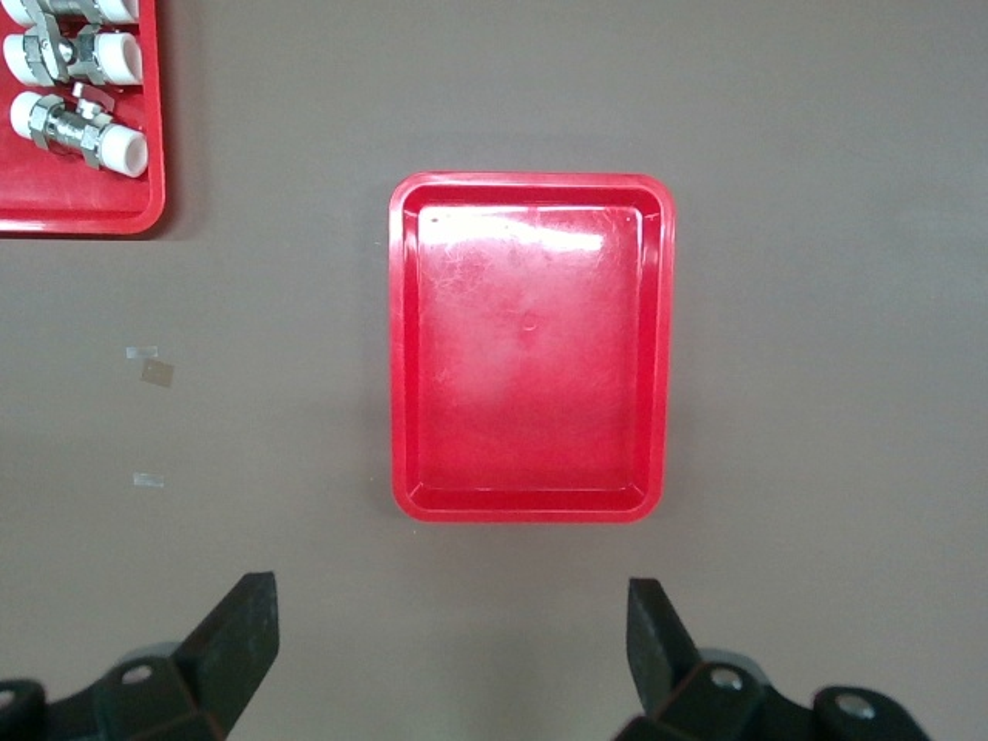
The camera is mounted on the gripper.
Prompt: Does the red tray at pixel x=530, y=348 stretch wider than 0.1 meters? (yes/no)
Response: yes

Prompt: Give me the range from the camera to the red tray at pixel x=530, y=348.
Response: 59.2 centimeters

